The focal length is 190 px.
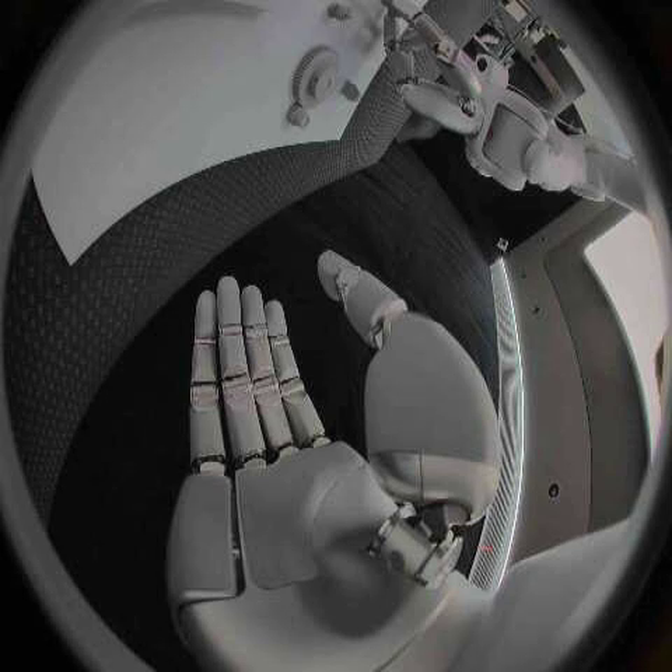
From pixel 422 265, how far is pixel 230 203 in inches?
52.88

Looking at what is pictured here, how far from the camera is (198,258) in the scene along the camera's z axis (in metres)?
0.196

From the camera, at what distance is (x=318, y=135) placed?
22.1 centimetres

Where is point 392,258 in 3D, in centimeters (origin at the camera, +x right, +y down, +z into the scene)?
(37.8, -38.0, 108.3)

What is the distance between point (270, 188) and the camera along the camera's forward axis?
0.773 ft

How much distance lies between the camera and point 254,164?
0.172m

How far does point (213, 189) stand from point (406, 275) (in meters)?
1.148

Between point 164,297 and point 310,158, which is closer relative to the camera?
point 164,297

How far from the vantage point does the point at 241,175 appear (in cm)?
16.8

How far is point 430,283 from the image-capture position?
123.6cm

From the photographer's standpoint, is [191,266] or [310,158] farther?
[310,158]

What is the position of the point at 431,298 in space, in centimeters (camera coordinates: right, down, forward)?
(70.2, -20.7, 119.6)

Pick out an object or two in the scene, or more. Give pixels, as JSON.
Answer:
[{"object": "board", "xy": [167, 128]}, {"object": "gear", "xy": [319, 69]}]

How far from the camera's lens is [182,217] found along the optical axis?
135 millimetres

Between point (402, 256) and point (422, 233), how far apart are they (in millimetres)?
455

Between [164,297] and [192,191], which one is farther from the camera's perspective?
[164,297]

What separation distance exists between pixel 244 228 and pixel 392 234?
1.131m

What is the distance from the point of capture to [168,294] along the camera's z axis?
180 millimetres
